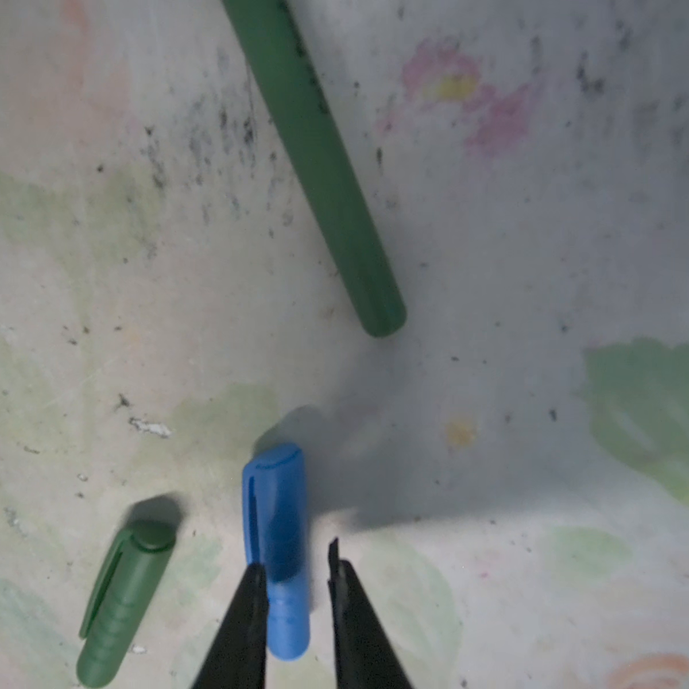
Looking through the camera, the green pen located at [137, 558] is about 0.105 meters away.
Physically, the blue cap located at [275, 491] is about 0.055 meters in length.
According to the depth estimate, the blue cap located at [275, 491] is 0.096 meters from the camera.
